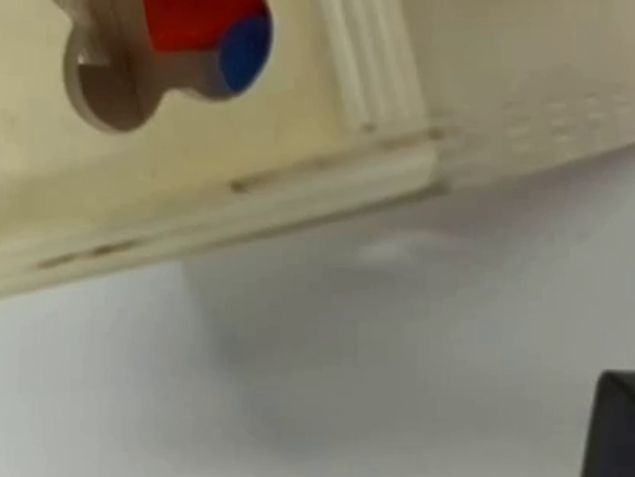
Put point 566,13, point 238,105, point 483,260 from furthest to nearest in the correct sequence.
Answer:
point 483,260 > point 566,13 > point 238,105

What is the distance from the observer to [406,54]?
14.3 cm

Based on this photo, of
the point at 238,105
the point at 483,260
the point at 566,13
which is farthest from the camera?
the point at 483,260

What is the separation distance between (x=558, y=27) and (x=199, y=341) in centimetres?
16.6

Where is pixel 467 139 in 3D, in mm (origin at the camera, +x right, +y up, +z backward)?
(18, 12, -152)

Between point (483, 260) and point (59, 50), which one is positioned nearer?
point (59, 50)

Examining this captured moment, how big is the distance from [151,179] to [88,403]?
0.653 ft

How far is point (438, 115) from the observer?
0.145 metres

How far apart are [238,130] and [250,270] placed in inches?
6.31

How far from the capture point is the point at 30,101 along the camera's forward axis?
0.178 metres

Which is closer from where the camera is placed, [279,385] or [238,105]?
[238,105]

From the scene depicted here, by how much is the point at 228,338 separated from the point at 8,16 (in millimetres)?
164

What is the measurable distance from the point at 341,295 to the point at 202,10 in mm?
88

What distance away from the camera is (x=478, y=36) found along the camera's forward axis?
0.161 meters

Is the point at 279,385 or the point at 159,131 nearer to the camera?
the point at 159,131

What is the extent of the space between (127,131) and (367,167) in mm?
46

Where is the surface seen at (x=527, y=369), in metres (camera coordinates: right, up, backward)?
(0.049, -0.032, -0.289)

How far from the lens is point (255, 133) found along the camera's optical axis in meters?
0.159

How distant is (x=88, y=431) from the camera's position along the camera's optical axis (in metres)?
0.354

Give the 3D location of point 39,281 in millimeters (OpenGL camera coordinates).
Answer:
(-44, -7, -174)

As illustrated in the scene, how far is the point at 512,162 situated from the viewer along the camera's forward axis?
0.544ft

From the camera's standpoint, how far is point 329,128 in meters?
0.151

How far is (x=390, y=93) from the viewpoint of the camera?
0.473 ft
